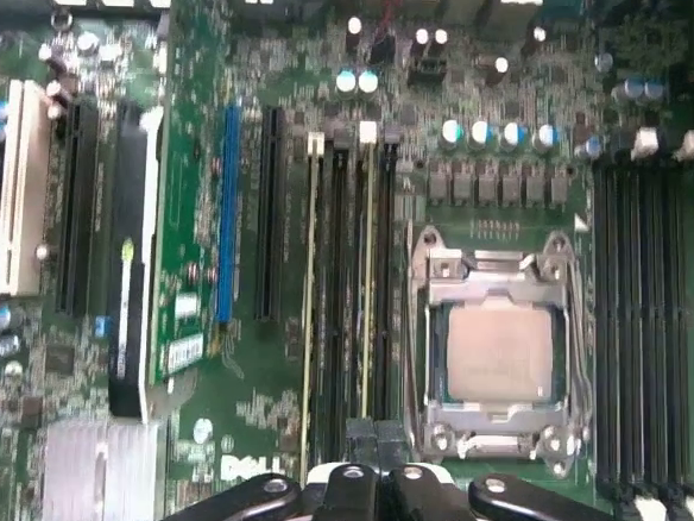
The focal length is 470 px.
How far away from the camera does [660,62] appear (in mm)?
211

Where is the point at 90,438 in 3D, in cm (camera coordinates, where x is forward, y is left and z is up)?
(18.4, 10.1, -7.0)

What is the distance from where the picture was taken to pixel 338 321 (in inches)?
7.71

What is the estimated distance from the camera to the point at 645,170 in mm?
202

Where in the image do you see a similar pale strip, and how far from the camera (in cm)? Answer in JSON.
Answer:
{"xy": [309, 326], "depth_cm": 18.5}

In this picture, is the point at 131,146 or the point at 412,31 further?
the point at 412,31

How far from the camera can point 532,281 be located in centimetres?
19.7

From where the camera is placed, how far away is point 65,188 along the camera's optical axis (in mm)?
193

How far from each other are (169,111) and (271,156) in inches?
2.69

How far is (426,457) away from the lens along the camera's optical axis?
193 millimetres

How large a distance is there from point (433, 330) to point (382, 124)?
91 mm

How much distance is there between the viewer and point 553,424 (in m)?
0.193

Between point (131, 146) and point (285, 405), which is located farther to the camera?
point (285, 405)

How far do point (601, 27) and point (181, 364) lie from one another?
0.226 meters

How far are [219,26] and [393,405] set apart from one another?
0.541 ft

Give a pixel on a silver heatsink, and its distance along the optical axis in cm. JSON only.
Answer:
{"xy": [96, 474], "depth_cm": 18.3}

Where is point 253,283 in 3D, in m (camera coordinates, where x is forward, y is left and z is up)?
(0.199, 0.039, -0.010)

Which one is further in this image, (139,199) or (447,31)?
(447,31)

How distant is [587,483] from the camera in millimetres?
197

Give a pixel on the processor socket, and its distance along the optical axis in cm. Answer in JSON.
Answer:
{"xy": [496, 347], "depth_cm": 19.3}
